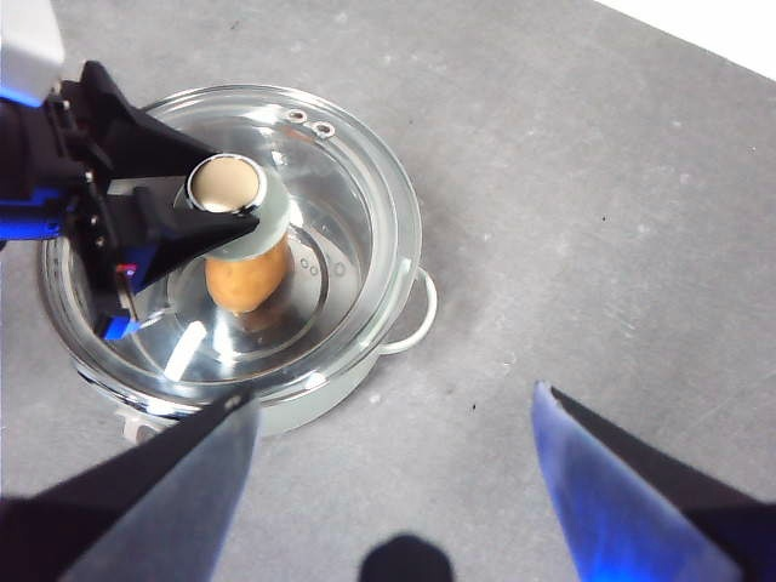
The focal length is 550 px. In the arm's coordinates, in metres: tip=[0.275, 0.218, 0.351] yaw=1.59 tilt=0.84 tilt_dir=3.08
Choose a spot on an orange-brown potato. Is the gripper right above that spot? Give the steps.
Orange-brown potato: pixel (245, 279)
Spot straight below the gripper: (352, 511)
Error right in the picture ≈ -0.086 m
Error up in the picture ≈ 0.146 m
Picture right, in the arm's axes = (cos(yaw), sin(yaw)) = (cos(1.59), sin(1.59)) = (-0.019, 1.000)
Picture up, in the arm's axes = (-sin(yaw), cos(yaw)) = (-1.000, -0.019)
Move = error right * picture right + error up * picture up = -0.086 * (-0.019, 1.000) + 0.146 * (-1.000, -0.019) = (-0.144, -0.089) m
Goal = tip + move = (0.275, 0.218) + (-0.144, -0.089) = (0.131, 0.129) m
Length of the move = sqrt((-0.144)^2 + (-0.089)^2) = 0.169 m
Lined up (within 0.02 m)? 0.169 >= 0.02, so no
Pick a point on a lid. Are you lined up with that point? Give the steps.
Lid: pixel (353, 206)
Spot straight below the gripper: (352, 511)
Error right in the picture ≈ -0.012 m
Error up in the picture ≈ 0.202 m
Picture right, in the arm's axes = (cos(yaw), sin(yaw)) = (cos(1.59), sin(1.59)) = (-0.019, 1.000)
Picture up, in the arm's axes = (-sin(yaw), cos(yaw)) = (-1.000, -0.019)
Move = error right * picture right + error up * picture up = -0.012 * (-0.019, 1.000) + 0.202 * (-1.000, -0.019) = (-0.202, -0.016) m
Goal = tip + move = (0.275, 0.218) + (-0.202, -0.016) = (0.073, 0.202) m
Length of the move = sqrt((-0.202)^2 + (-0.016)^2) = 0.203 m
Lined up (within 0.02 m)? 0.203 >= 0.02, so no
